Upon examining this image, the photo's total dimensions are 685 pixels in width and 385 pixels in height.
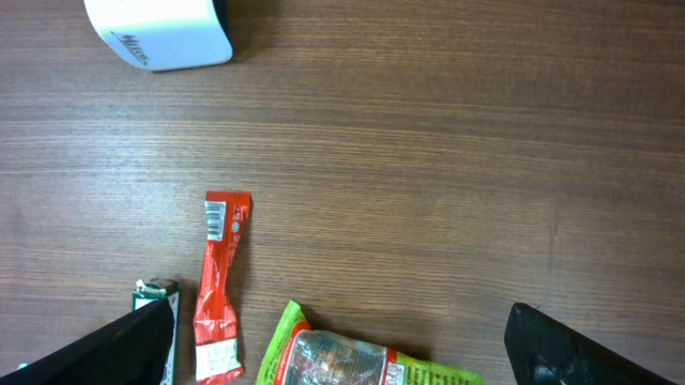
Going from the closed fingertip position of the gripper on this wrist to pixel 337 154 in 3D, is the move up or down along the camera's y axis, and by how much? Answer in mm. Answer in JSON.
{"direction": "up", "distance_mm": 65}

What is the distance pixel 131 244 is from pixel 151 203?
1.48 inches

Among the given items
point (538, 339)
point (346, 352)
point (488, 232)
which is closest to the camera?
point (538, 339)

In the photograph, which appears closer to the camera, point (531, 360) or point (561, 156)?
point (531, 360)

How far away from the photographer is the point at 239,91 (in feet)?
0.957

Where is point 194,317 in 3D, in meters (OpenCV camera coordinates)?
(-0.118, 0.102, 0.281)

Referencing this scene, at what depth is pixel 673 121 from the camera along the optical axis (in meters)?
0.274

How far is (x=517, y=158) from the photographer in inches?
10.92

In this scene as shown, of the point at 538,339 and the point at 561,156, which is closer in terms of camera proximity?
the point at 538,339

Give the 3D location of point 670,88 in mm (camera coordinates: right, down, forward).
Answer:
(265, -83, 276)

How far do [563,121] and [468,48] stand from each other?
97mm

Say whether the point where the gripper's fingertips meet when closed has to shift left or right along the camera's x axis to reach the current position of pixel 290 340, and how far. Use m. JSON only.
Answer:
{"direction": "left", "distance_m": 0.034}

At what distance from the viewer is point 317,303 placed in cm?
27.7

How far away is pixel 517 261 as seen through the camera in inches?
10.70

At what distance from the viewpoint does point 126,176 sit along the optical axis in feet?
0.955

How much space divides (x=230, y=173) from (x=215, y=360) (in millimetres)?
146

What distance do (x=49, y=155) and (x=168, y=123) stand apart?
4.25 inches

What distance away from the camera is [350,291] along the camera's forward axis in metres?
0.276

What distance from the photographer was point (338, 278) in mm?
277

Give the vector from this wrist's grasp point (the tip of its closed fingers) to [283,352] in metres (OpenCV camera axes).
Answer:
(-0.040, 0.081, 0.153)

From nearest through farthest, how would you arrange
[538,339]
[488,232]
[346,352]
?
[538,339] < [346,352] < [488,232]

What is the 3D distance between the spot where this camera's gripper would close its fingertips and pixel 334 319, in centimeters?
19.2

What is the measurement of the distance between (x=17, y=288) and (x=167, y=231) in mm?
136

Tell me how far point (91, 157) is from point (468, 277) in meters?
0.328

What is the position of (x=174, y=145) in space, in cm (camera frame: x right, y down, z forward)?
(-13.8, -3.8, 29.1)

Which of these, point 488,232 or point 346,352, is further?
point 488,232

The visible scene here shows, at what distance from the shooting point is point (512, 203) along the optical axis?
0.903 ft
